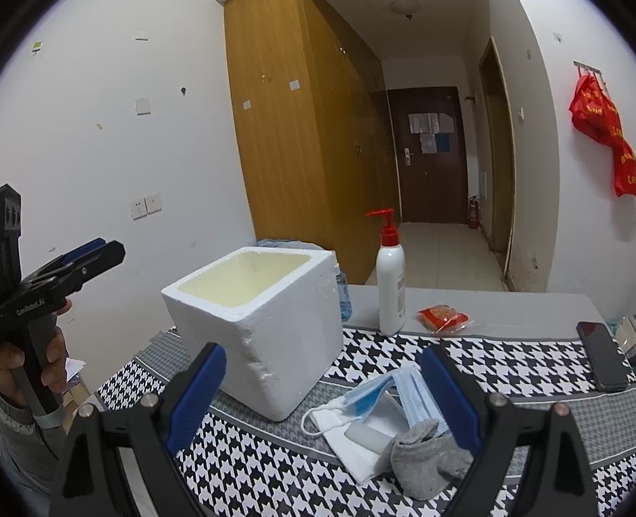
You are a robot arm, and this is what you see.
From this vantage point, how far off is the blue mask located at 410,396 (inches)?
Its depth is about 8.8 in.
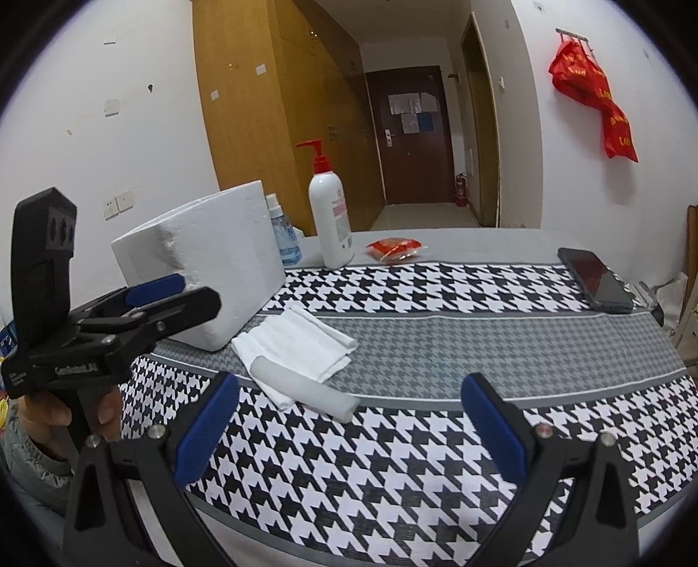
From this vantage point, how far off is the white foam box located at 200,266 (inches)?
Its depth is about 9.7 in.
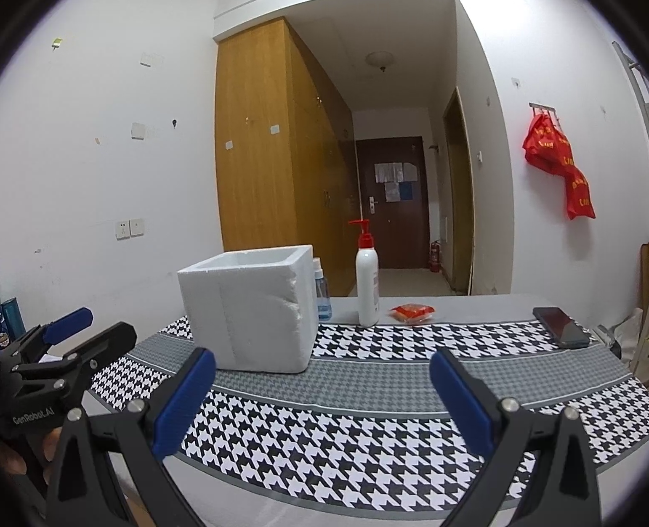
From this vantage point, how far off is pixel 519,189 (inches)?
Its depth is about 40.9 in.
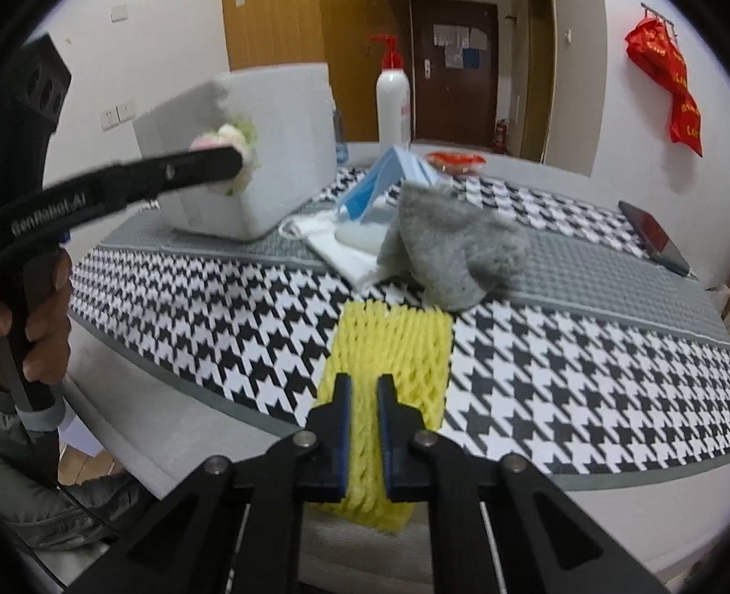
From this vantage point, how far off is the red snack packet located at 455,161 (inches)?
Its depth is about 13.9 in.
